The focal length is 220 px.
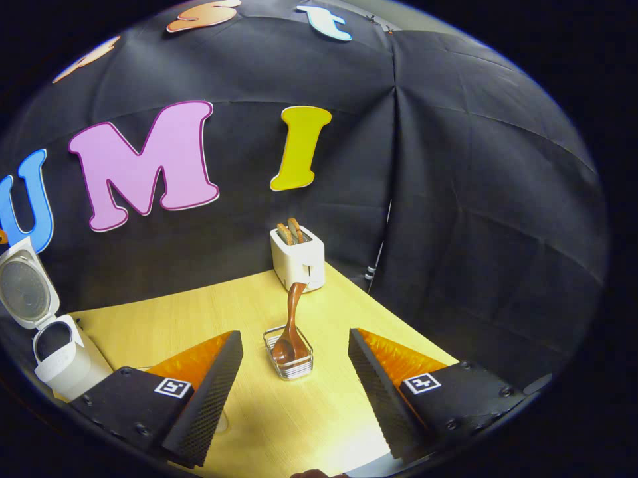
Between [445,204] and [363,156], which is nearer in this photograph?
[445,204]

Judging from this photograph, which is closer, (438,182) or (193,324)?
(193,324)

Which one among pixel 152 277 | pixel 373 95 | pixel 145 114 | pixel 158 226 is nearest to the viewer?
pixel 145 114

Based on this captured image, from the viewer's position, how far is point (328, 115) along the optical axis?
552 millimetres

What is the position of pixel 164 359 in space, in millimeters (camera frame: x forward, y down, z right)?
(337, 337, -361)

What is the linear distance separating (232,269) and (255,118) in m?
0.53

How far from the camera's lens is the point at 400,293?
79.6cm

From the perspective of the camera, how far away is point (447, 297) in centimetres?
64.2

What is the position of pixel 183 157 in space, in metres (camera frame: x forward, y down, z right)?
(0.382, -0.218, -0.299)

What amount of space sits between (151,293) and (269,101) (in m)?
0.74

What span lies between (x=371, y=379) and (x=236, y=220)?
1.892ft

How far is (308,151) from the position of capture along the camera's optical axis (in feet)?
1.95

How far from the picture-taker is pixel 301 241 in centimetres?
65.7

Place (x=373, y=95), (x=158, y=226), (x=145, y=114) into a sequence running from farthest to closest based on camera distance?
1. (x=373, y=95)
2. (x=158, y=226)
3. (x=145, y=114)

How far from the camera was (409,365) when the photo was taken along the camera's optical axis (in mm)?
89

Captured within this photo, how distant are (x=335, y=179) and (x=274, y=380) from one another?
2.212ft

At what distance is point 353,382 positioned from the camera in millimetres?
348

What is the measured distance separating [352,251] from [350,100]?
63.6 cm

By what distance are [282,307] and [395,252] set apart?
1.564 feet

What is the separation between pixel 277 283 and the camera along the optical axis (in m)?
0.68

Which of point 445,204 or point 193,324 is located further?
point 445,204

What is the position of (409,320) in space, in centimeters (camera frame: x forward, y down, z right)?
(77.5, 37.2, 38.9)

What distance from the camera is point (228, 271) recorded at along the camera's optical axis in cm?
65.4
